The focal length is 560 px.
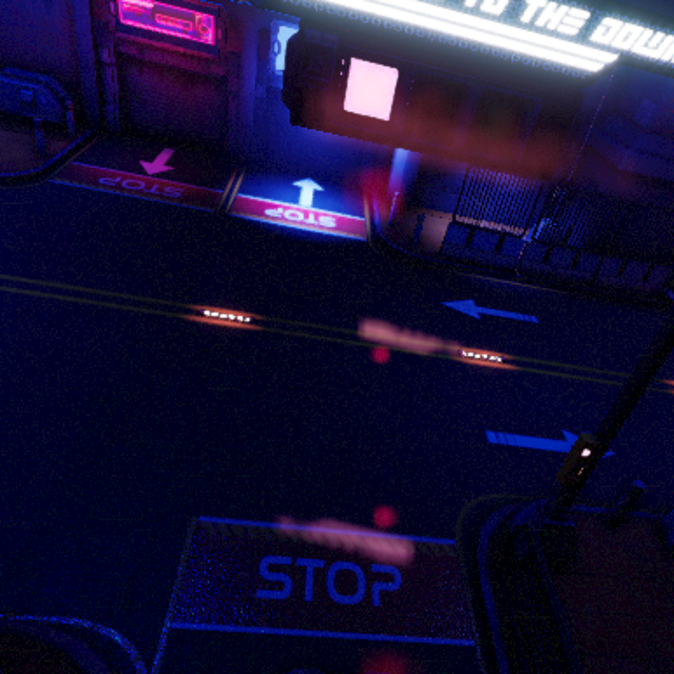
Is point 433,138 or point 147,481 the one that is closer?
point 433,138

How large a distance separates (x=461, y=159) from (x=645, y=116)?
15.5 meters

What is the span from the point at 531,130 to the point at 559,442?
812cm

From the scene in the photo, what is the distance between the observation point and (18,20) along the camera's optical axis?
21039 millimetres

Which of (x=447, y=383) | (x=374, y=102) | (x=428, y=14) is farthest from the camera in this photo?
(x=447, y=383)

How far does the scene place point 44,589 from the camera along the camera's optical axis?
7.15m

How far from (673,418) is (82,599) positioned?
1311 cm

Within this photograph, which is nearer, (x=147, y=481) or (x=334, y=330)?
(x=147, y=481)

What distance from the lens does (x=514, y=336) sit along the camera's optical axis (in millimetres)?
15116

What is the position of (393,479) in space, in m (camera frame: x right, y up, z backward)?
(1.04, -2.60, -9.78)

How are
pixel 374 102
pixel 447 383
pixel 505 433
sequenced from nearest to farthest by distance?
pixel 374 102
pixel 505 433
pixel 447 383

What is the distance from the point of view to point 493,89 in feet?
16.3

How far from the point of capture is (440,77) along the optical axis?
4922 mm

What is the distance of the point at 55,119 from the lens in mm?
20943

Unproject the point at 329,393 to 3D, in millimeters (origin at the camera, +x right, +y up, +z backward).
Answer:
(-130, -1240, -11612)

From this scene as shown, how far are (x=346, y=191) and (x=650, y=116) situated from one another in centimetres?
1040

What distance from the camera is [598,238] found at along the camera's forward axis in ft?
58.8

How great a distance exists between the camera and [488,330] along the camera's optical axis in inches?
595

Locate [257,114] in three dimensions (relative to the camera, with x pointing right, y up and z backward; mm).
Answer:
(-2782, 7921, -22401)

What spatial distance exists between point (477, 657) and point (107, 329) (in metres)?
9.60

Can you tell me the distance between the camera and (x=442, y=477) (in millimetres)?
10013

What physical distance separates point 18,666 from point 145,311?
8.12 m

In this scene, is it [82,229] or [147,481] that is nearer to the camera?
[147,481]
